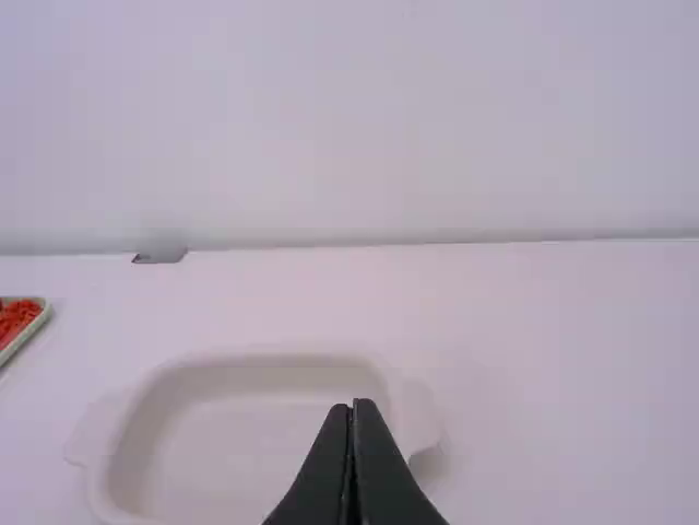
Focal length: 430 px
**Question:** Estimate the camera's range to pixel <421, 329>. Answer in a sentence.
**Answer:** The range from the camera to pixel <421, 329> is 16.7 inches.

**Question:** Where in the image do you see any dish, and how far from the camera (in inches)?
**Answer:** <251, 431>, 12.7 inches

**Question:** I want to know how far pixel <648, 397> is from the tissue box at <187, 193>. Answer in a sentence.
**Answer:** I can't find the tissue box in this picture.

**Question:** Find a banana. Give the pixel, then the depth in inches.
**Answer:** No banana in view, so I can't say.

